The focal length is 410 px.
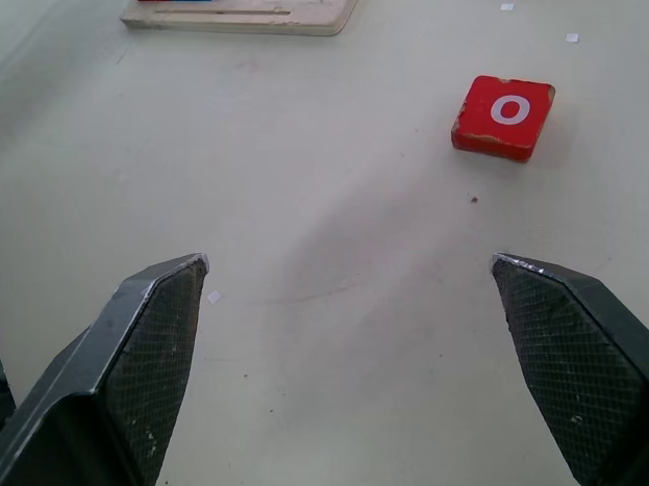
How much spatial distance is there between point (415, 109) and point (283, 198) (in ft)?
0.222

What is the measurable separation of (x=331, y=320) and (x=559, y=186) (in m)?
0.092

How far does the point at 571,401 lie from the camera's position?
71 millimetres

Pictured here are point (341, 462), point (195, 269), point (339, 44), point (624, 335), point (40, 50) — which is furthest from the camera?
point (40, 50)

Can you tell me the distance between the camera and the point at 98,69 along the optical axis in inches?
10.46

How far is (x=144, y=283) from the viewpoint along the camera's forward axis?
0.073 meters

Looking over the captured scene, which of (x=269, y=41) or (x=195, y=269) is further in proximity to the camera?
(x=269, y=41)

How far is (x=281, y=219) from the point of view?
0.172 m

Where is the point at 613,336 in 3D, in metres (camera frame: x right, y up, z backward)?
(0.045, -0.014, -0.064)

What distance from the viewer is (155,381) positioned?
6.9cm

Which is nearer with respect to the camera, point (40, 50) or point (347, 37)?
point (347, 37)

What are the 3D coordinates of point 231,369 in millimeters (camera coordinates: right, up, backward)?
(-34, -47, -151)

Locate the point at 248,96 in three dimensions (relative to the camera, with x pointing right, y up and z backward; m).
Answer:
(-0.039, 0.075, -0.208)

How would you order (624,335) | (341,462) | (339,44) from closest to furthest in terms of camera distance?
(624,335) < (341,462) < (339,44)

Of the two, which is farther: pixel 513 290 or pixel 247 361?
pixel 247 361

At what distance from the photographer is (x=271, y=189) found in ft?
0.591

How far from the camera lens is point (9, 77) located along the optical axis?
0.302m

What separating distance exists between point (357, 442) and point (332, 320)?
0.041 metres

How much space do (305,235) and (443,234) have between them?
53mm

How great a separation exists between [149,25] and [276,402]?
0.832ft

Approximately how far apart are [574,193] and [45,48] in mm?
361

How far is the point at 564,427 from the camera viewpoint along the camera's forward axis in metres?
0.074

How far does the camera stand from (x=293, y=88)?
20.2 centimetres
